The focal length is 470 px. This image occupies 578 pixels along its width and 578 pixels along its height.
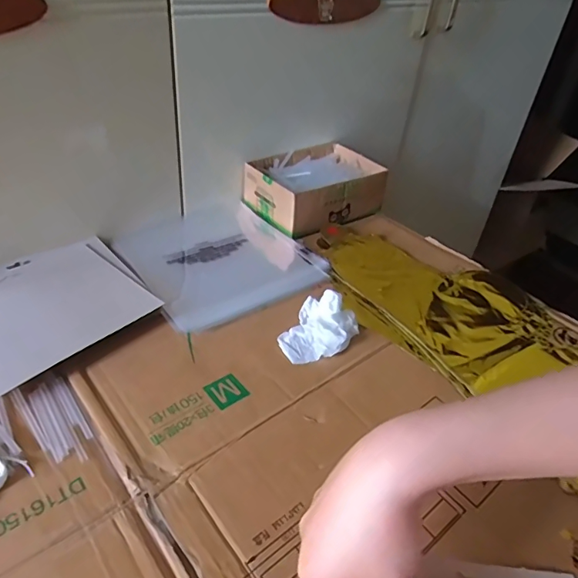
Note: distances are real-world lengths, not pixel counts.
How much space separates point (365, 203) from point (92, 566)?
1.942 ft

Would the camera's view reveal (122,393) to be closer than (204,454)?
No

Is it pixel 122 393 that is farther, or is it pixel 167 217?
pixel 167 217

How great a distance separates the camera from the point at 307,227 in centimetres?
67.7

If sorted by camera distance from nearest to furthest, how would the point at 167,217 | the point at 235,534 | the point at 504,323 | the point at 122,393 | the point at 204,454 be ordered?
the point at 235,534
the point at 204,454
the point at 122,393
the point at 504,323
the point at 167,217

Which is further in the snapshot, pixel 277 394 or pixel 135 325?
pixel 135 325

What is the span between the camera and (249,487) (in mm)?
380

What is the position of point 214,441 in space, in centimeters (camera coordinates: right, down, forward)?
(-6.4, 13.1, 40.6)

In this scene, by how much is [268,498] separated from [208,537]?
0.054 meters

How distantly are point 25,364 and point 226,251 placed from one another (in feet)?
0.900

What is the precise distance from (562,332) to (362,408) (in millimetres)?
295

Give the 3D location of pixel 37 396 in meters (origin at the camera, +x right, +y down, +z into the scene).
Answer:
(-0.229, 0.098, 0.432)

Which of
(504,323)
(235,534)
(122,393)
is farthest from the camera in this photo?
(504,323)

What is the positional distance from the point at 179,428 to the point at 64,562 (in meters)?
0.126

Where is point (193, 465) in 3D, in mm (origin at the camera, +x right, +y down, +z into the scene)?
(-78, 144, 387)

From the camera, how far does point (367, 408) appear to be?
448 mm

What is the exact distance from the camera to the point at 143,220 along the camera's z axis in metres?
0.671

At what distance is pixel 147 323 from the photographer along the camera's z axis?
51.1 cm

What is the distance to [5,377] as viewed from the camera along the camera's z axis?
44.3 centimetres

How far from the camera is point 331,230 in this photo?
68.6cm

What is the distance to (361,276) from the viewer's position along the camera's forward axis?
0.604 metres

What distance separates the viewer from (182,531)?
0.349 meters

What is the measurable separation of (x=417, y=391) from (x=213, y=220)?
41.9 cm
